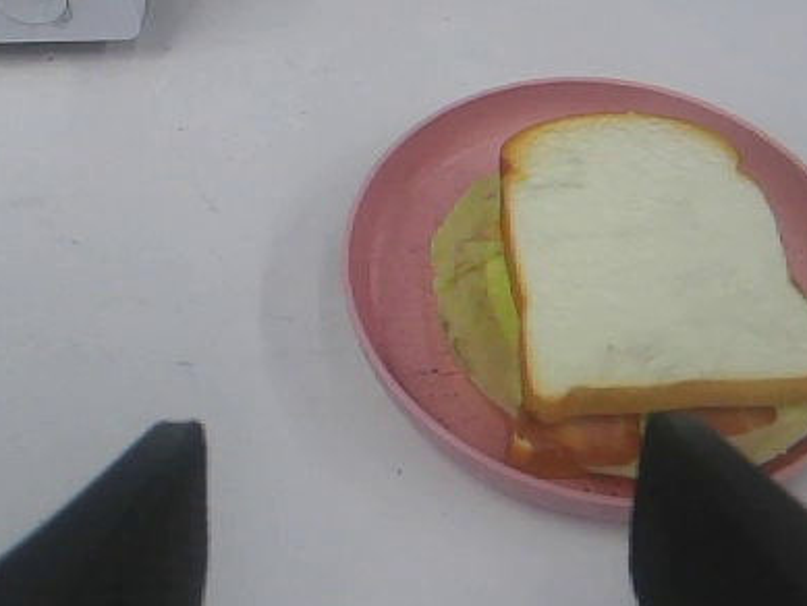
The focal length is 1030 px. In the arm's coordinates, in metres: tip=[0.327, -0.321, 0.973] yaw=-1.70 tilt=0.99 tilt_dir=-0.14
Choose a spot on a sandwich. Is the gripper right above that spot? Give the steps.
Sandwich: pixel (650, 266)
Going straight down, the gripper lands: below the picture
Offset right in the picture ~ 0.094 m
Offset up in the picture ~ 0.162 m
Picture right, in the arm's axes = (cos(yaw), sin(yaw)) = (cos(-1.70), sin(-1.70)) = (-0.129, -0.992)
Picture up, in the arm's axes = (-sin(yaw), cos(yaw)) = (0.992, -0.129)
Move = offset right * picture right + offset up * picture up = 0.094 * (-0.129, -0.992) + 0.162 * (0.992, -0.129) = (0.149, -0.114) m
New position = tip + move = (0.327, -0.321) + (0.149, -0.114) = (0.476, -0.435) m
Distance to move = sqrt(0.149**2 + (-0.114)**2) = 0.188 m
Lined up (within 0.02 m)? 0.188 >= 0.02, so no
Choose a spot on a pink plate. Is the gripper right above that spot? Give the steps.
Pink plate: pixel (403, 210)
Going straight down, the gripper lands: below the picture
Offset right in the picture ~ 0.006 m
Offset up in the picture ~ 0.220 m
Picture right, in the arm's axes = (cos(yaw), sin(yaw)) = (cos(-1.70), sin(-1.70)) = (-0.129, -0.992)
Picture up, in the arm's axes = (-sin(yaw), cos(yaw)) = (0.992, -0.129)
Move = offset right * picture right + offset up * picture up = 0.006 * (-0.129, -0.992) + 0.220 * (0.992, -0.129) = (0.217, -0.034) m
New position = tip + move = (0.327, -0.321) + (0.217, -0.034) = (0.544, -0.355) m
Distance to move = sqrt(0.217**2 + (-0.034)**2) = 0.220 m
Lined up (within 0.02 m)? 0.220 >= 0.02, so no
